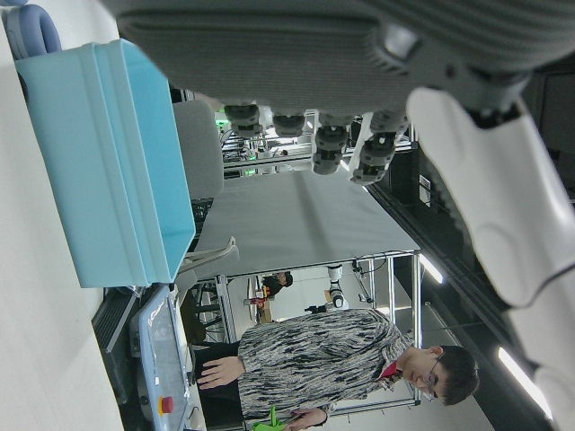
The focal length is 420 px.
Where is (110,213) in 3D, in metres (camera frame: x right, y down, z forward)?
(-0.247, -0.001, 0.577)

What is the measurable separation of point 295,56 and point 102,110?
1.669 feet

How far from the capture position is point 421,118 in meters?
0.101

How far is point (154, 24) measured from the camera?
3.24 inches

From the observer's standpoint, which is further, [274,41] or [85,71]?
[85,71]

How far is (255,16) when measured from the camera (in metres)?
0.078

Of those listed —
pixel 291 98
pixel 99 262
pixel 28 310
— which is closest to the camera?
pixel 291 98

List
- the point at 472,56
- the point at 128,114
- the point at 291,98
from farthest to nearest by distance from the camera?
the point at 128,114
the point at 291,98
the point at 472,56

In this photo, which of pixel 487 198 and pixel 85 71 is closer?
pixel 487 198

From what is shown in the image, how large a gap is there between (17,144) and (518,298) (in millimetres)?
521

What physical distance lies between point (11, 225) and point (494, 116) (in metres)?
0.502

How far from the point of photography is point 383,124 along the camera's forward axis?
0.556 ft

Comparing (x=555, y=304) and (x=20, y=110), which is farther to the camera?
(x=20, y=110)

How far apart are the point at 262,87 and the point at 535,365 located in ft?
0.444

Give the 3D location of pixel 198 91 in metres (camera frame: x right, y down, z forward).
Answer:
(-0.023, -0.030, 0.103)

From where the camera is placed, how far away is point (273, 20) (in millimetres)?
78

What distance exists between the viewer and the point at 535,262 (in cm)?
12.8

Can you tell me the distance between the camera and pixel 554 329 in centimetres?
12.9

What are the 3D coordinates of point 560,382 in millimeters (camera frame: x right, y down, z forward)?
(90, 56, 137)

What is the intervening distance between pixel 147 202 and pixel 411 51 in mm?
542

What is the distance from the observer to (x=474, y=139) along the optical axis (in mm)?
105

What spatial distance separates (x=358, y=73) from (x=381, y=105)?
0.044ft

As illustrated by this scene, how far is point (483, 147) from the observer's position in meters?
0.105
